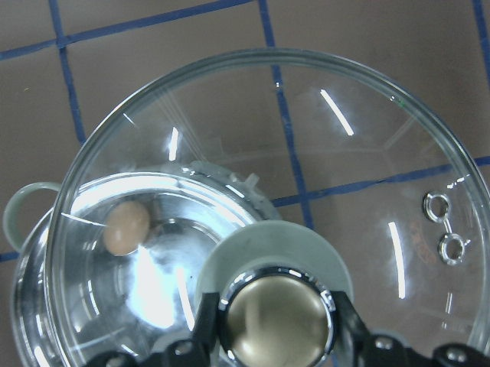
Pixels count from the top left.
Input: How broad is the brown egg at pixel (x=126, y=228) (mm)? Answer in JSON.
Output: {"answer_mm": 39}
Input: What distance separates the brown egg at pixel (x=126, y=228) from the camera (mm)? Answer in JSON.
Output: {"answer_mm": 266}
